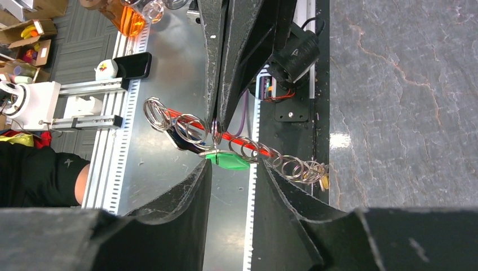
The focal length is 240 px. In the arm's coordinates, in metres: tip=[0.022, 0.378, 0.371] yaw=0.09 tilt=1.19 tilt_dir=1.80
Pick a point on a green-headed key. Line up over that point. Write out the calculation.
Green-headed key: at (228, 161)
Spot straight below the gripper: (295, 192)
Error right in the picture ≈ -0.011 m
Error up in the picture ≈ 0.006 m
Picture right, in the arm's axes = (cos(yaw), sin(yaw)) = (cos(0.09), sin(0.09)) = (0.996, 0.090)
Picture up, in the arm's axes = (-sin(yaw), cos(yaw)) = (-0.090, 0.996)
Move = error right × picture right + error up × picture up = -0.011 × (0.996, 0.090) + 0.006 × (-0.090, 0.996) = (-0.011, 0.005) m
Goal = tip + move = (0.022, 0.378) + (-0.011, 0.005) = (0.011, 0.383) m
Distance to move = √((-0.011)² + 0.005²) = 0.012 m
Lined up to begin with (within 0.02 m)? 0.012 < 0.02, so yes
